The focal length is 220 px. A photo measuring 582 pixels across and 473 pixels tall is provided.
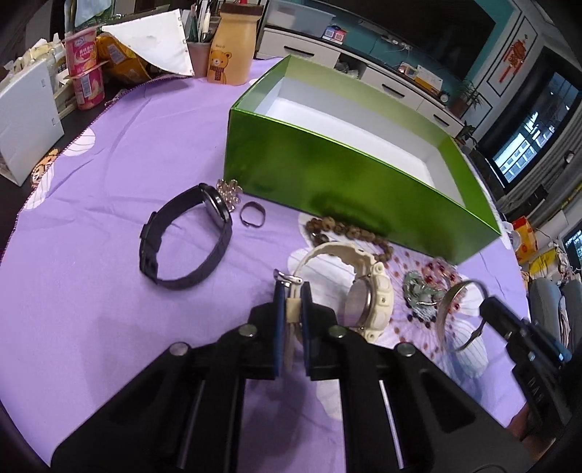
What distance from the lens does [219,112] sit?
0.236 metres

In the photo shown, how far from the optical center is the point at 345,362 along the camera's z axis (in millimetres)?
64

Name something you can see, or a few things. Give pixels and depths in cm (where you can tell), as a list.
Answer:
- jade charm (422, 291): 18.1 cm
- cream watch (367, 295): 11.1 cm
- bear-print jar (233, 44): 22.8 cm
- open green box (349, 171): 14.4 cm
- small ring (253, 215)
- black watch (189, 240): 14.5 cm

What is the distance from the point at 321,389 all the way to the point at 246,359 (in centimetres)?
8.3

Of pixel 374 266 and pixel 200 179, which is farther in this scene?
pixel 200 179

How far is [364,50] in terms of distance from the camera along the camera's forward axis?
1.423 m

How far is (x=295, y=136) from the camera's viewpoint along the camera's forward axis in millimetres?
130

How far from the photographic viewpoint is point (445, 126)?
1635 mm

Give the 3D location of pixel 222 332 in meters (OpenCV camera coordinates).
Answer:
(-0.042, 0.061, 0.121)

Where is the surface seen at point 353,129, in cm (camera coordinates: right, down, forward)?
(9.2, -14.9, 29.7)

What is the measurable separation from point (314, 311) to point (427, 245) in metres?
0.164

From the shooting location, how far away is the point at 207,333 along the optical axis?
0.118 meters

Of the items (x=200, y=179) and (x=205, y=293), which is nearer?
(x=205, y=293)

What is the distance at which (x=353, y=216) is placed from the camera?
0.593ft

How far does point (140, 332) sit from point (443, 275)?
274 millimetres

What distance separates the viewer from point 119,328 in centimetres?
9.9

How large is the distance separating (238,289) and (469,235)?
21.3 centimetres

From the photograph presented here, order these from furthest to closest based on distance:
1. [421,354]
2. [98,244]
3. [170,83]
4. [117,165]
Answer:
[170,83] > [117,165] > [98,244] > [421,354]
